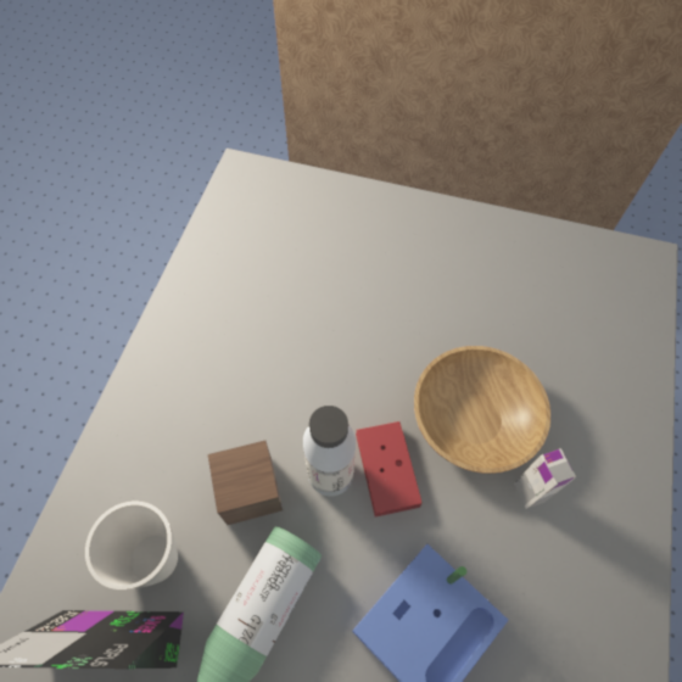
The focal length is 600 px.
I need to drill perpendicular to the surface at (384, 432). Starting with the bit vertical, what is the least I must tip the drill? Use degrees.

About 0°.

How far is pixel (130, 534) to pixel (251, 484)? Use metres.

About 0.113 m.

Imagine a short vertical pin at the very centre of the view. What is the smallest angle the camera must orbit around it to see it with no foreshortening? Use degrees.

About 62°.

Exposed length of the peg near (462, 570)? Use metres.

About 0.056 m.

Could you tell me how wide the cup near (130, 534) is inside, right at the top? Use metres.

About 0.060 m.

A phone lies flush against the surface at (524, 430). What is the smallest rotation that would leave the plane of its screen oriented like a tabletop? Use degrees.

About 38°.

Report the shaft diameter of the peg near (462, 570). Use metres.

About 0.007 m.

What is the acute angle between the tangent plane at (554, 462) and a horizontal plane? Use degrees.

About 1°.

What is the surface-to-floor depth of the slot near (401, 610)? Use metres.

About 0.007 m.

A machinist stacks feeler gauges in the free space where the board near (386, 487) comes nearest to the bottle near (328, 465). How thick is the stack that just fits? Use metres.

About 0.010 m.

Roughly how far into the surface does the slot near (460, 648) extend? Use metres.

About 0.010 m.

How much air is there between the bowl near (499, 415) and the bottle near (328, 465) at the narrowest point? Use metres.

About 0.067 m.

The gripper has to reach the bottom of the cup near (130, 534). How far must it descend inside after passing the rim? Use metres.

About 0.070 m.

